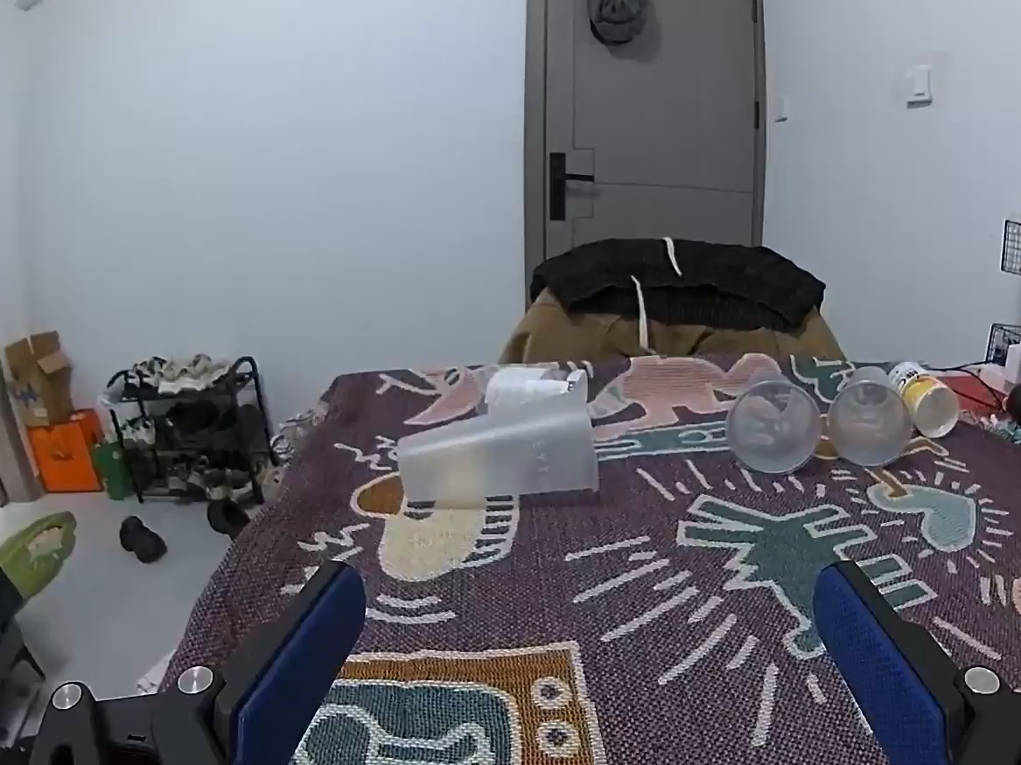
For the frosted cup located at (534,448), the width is 67 mm.
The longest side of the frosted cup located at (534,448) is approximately 152 mm.
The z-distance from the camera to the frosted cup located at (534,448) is 404 mm.
